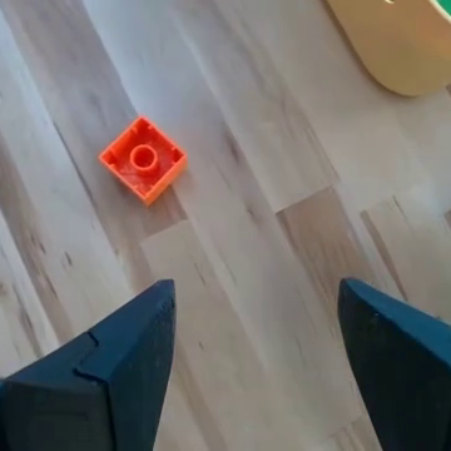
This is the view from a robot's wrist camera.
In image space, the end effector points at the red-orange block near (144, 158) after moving up.
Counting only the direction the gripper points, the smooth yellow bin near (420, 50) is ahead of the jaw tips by 0.113 meters.
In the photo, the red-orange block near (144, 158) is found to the left of the gripper.
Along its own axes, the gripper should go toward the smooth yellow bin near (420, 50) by 0.083 meters to the right and 0.067 meters up.
